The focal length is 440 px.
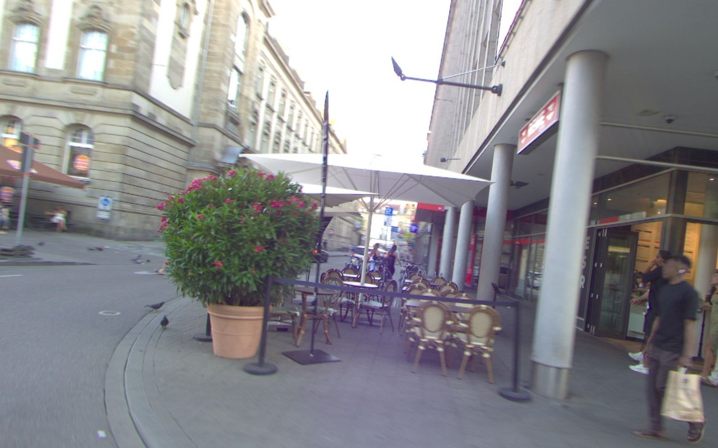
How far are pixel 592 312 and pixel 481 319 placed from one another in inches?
283

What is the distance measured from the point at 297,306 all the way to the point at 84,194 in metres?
19.3

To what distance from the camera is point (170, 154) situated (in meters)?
27.5

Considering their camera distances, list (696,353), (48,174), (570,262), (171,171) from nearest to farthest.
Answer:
(696,353) < (570,262) < (48,174) < (171,171)

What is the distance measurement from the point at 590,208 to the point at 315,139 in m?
56.8

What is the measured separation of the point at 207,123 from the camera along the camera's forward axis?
29.9m

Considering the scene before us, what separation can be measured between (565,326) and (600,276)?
6.89m

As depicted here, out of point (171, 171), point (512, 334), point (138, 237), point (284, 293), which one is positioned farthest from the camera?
point (171, 171)

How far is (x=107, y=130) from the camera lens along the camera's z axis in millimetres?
23596

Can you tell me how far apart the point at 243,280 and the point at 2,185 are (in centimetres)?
2683

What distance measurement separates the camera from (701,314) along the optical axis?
378 centimetres

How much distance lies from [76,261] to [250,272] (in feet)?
34.2

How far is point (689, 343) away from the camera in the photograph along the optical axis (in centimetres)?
385

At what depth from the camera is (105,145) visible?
23572 mm

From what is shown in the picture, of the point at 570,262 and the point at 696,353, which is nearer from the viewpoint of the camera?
the point at 696,353

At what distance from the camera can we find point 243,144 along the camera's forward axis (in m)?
34.5

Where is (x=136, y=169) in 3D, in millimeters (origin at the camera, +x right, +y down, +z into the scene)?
(-11889, -2802, 24481)

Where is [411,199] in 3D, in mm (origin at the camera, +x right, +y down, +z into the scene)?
(1272, -548, 10634)

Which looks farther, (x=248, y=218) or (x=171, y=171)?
(x=171, y=171)

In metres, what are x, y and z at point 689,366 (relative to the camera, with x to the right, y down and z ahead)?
(2.91, 1.20, 3.72)

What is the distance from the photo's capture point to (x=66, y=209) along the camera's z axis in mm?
23336

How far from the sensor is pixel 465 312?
18.0 feet

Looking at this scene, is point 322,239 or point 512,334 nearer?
point 322,239
